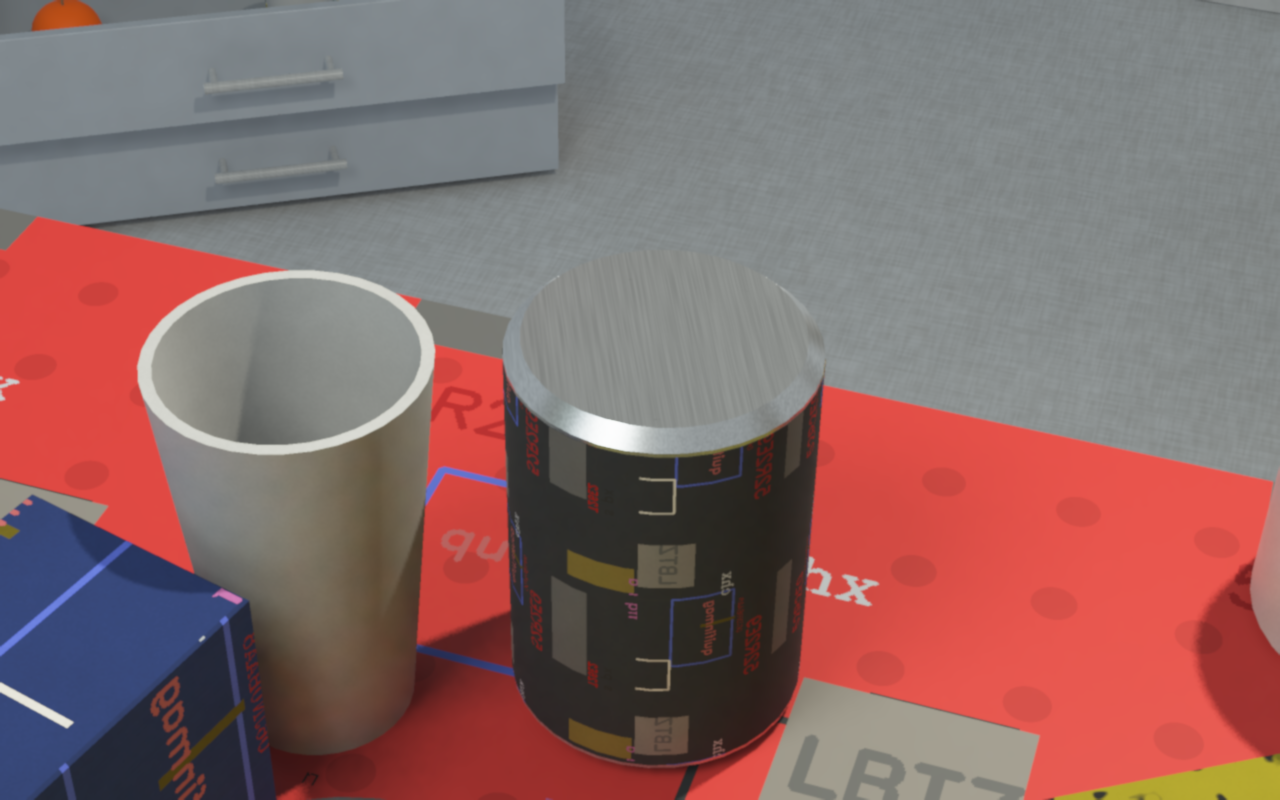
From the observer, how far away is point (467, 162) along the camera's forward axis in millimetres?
2336

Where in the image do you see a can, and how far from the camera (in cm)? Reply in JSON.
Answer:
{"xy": [660, 503], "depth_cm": 49.7}

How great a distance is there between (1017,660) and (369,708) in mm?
169

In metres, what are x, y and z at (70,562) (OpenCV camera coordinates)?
(-0.127, 0.036, 0.502)

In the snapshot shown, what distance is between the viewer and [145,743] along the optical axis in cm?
47.8

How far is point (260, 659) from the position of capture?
53.6 centimetres

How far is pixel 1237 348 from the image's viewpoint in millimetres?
2168

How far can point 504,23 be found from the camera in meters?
2.20

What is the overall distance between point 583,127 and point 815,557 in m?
1.87

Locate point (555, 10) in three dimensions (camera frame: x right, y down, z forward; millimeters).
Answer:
(-83, -381, 2201)

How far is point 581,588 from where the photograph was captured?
1.707ft

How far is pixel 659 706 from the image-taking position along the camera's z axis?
21.20 inches

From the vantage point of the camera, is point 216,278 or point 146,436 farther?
point 216,278

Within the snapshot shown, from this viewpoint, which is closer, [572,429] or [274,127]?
[572,429]

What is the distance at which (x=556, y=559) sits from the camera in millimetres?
520

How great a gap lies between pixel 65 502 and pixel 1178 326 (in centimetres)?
171.0

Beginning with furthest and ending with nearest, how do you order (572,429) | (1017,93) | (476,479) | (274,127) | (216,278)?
(1017,93) > (274,127) > (216,278) > (476,479) > (572,429)

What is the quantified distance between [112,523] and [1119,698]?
276mm
